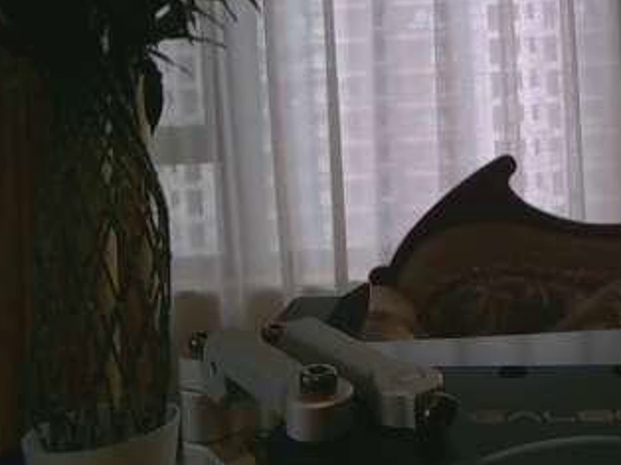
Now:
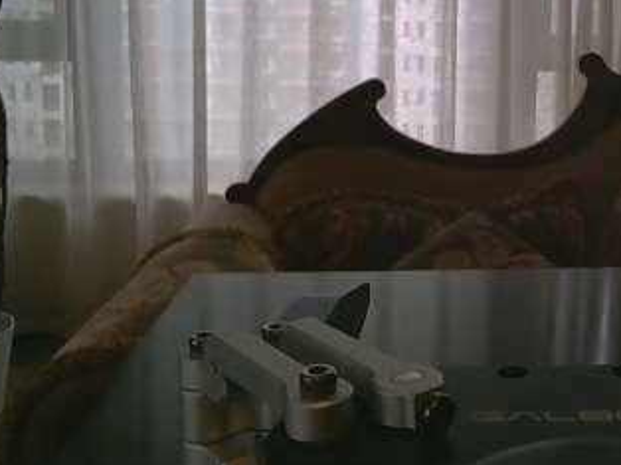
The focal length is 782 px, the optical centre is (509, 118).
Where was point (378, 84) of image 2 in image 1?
[509, 160]
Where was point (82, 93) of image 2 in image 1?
[230, 193]
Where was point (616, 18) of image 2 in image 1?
out of view
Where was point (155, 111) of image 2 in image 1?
[297, 204]
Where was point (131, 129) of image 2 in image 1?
[276, 223]
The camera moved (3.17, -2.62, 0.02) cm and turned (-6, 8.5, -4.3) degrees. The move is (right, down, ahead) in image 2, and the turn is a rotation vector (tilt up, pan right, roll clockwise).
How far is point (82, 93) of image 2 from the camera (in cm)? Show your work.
In image 1: (230, 193)
Lens distortion: small
Corrected for the turn = (230, 193) rotated by (6, -8.5, 4.3) degrees = (90, 86)
Disparity in x = 90 - 82 = 8 px, too small to triangulate
Depth by eye ≈ 235.1 cm
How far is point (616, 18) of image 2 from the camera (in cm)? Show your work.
In image 1: out of view, so can't triangulate
Depth by eye ≈ 258.9 cm
